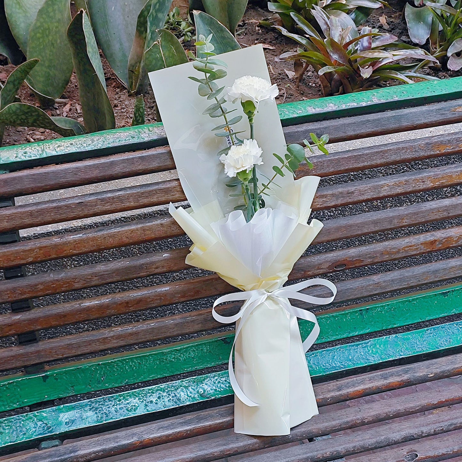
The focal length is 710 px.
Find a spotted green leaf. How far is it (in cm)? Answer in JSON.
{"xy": [90, 75], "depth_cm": 108.7}
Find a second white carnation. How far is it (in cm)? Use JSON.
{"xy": [253, 90], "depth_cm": 91.6}
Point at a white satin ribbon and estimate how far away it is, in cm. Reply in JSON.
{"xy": [284, 303], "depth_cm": 98.1}
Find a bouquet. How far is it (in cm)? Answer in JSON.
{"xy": [246, 224], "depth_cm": 92.2}
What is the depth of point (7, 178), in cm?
98.6
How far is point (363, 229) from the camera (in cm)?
107.6
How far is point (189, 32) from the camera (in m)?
1.474
